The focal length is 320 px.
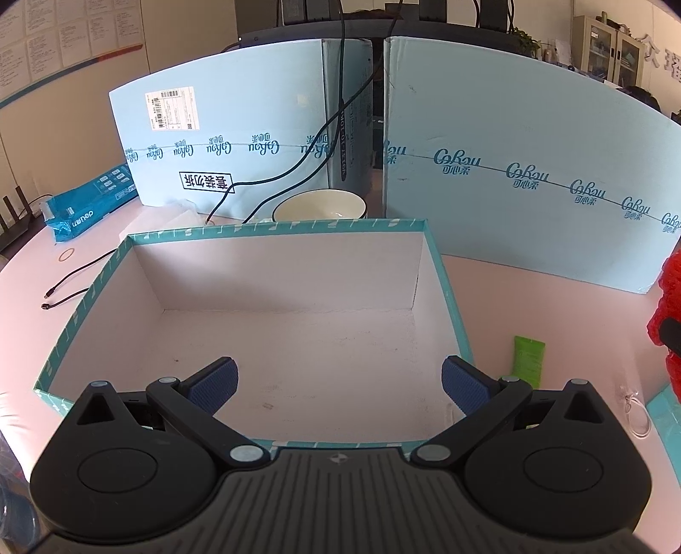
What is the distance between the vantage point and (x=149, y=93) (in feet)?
1.228

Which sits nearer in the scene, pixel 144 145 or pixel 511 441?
pixel 511 441

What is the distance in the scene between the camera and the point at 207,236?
0.274 m

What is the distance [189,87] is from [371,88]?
0.268 metres

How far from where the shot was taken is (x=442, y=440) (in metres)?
0.063

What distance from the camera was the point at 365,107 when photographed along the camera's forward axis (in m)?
0.411

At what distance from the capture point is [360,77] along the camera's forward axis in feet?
1.147

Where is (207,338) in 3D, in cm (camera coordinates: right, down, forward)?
(-14.0, 5.5, 31.5)

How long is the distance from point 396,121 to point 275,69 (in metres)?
0.152

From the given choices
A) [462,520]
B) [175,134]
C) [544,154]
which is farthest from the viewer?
[175,134]

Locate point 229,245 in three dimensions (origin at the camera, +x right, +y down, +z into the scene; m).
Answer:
(-0.101, -0.038, 0.281)

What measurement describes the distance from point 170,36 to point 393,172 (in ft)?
7.889

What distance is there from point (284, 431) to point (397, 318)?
0.161m

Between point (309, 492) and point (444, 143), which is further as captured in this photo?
point (444, 143)

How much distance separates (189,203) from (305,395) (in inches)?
16.48

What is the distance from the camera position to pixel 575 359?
0.892 feet

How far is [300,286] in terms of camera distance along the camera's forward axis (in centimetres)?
31.3

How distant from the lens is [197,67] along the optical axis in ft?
1.056

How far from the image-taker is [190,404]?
0.078 metres

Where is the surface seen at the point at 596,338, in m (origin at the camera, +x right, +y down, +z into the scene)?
(0.311, 0.063, 0.287)

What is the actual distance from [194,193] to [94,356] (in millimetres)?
354

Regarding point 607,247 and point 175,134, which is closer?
point 607,247

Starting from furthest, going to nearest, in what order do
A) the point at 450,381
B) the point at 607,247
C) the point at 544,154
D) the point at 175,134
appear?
the point at 175,134 → the point at 607,247 → the point at 544,154 → the point at 450,381
